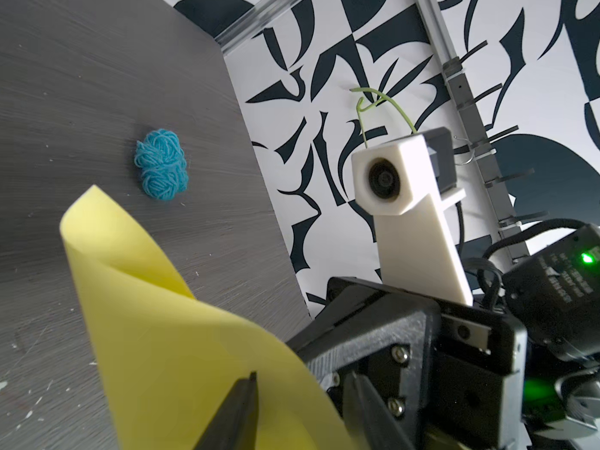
distance camera the blue yarn ball located at <158, 158>
about 0.371 meters
Looking at the image, how far left or right of the fingertips is the blue yarn ball located at <158, 158>?
left by 0.177 meters
